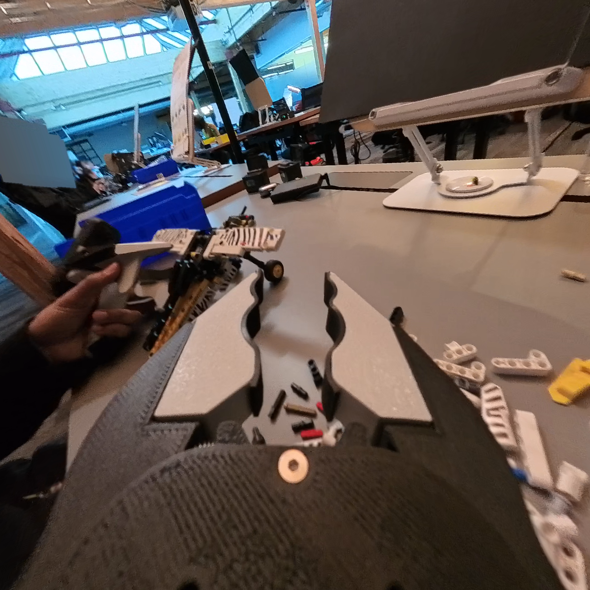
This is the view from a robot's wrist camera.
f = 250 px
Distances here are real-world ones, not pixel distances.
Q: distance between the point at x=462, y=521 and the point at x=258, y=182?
83.0 cm.

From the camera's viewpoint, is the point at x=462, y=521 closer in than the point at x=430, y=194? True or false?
True.

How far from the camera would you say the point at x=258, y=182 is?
76.4 cm.

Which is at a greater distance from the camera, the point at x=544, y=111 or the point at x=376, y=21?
The point at x=544, y=111.

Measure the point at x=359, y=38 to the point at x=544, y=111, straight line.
390.0 cm.

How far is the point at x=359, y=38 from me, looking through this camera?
36.5 cm.

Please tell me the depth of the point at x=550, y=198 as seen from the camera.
31.6 cm.

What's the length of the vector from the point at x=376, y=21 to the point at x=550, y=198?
33.2 cm.

